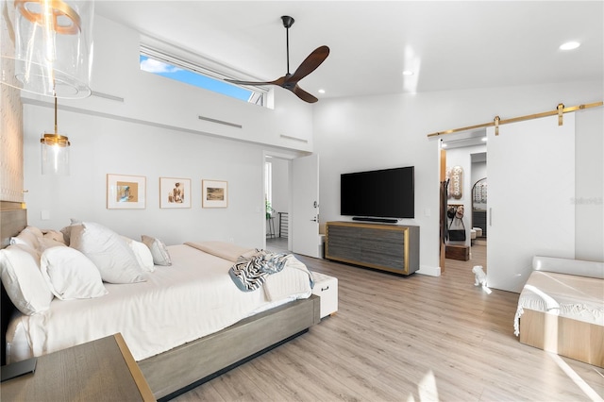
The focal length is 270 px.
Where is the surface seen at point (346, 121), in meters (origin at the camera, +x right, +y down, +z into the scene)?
(0.95, -1.68, 5.66)

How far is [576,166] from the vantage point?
3.20 metres

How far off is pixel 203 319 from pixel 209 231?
10.3 ft

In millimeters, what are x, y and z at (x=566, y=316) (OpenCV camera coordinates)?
(2164, 945, 2193)

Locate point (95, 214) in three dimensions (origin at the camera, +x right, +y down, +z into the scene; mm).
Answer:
(-2810, 186, 3656)

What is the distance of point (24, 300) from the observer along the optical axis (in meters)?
1.28

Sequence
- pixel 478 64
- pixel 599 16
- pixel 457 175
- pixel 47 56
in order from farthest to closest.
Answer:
pixel 457 175, pixel 478 64, pixel 599 16, pixel 47 56

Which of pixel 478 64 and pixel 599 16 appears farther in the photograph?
pixel 478 64

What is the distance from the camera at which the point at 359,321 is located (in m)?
2.78

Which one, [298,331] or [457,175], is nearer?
[298,331]

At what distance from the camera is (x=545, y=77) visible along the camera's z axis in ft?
11.0

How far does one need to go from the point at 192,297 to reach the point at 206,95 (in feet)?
12.1

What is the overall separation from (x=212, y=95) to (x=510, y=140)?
14.9ft

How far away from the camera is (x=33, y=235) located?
2.11 metres

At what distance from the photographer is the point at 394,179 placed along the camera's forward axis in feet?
15.9

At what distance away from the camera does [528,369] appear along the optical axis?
2.00 m

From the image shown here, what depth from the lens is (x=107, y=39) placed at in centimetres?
348

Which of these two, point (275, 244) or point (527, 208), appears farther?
point (275, 244)

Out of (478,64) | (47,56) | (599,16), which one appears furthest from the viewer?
(478,64)

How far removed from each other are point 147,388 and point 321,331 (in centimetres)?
194

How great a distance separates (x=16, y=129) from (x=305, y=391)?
3520 mm

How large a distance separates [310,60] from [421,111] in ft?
9.48

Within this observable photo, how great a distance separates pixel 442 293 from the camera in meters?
3.64
